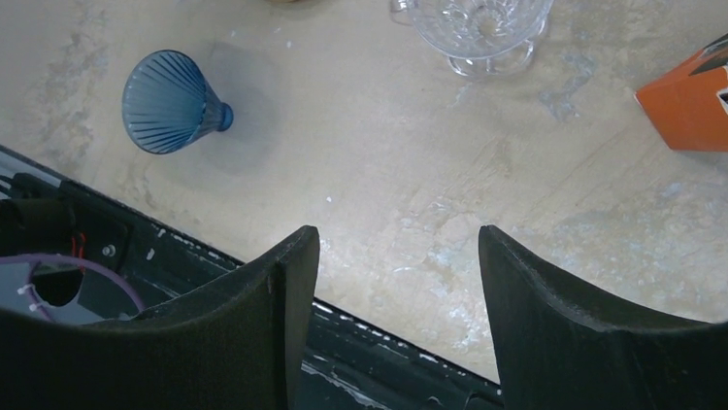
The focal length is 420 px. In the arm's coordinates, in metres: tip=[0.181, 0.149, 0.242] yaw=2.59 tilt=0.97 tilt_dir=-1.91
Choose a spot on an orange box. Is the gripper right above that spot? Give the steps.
Orange box: at (680, 100)
Going straight down, the gripper lands at: (481, 217)
Error right in the image ≈ 0.136 m
Error up in the image ≈ 0.075 m
Image right, in the arm's axes = (cos(yaw), sin(yaw)) = (cos(2.59), sin(2.59)) = (-0.852, 0.524)
Image up, in the arm's axes = (-sin(yaw), cos(yaw)) = (-0.524, -0.852)
Move = error right × image right + error up × image up = 0.136 × (-0.852, 0.524) + 0.075 × (-0.524, -0.852) = (-0.155, 0.007) m
New position = tip + move = (0.181, 0.149) + (-0.155, 0.007) = (0.026, 0.156) m
Distance to move = √((-0.155)² + 0.007²) = 0.155 m
Lined up (within 0.02 m)? 0.155 ≥ 0.02, so no
